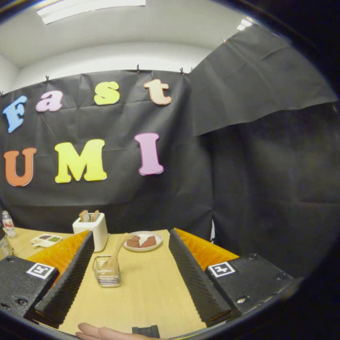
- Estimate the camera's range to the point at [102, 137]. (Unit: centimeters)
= 94.8
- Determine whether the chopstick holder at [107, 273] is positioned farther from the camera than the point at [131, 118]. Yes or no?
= no
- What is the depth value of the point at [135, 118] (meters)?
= 1.018
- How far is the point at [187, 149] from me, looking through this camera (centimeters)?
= 108.0
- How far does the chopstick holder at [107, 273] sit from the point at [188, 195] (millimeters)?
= 807
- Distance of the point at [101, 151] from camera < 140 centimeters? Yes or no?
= yes
